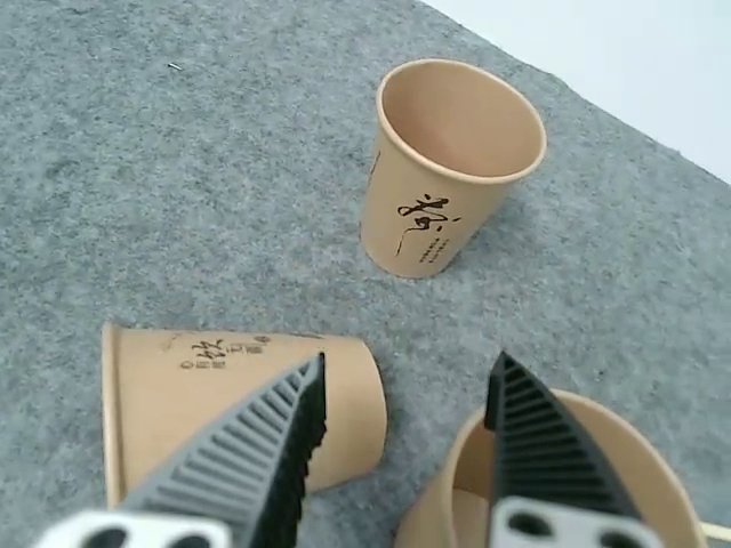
(1) Estimate the real-world distance between the spot at (420, 476) and the spot at (123, 248).
Solution: about 14.9 cm
(2) is the spot at (420, 476) closer than 8 cm to the camera
Yes or no?
Solution: no
(3) Looking at this photo, what's the depth of the spot at (270, 259)?
Solution: about 22.5 cm
(4) How far apart, point to point, are the spot at (27, 502) and the spot at (430, 396)?
Solution: about 14.6 cm
(5) Estimate the camera's range to the spot at (123, 248).
Solution: about 20.9 cm
(6) Depth to the spot at (430, 396), please.
Solution: about 21.8 cm
(7) how far away is the spot at (30, 298) from the camera in this shot
Solution: about 19.1 cm
(8) Is the spot at (27, 502) more distant from the camera than 40 cm? Yes or no?
Solution: no
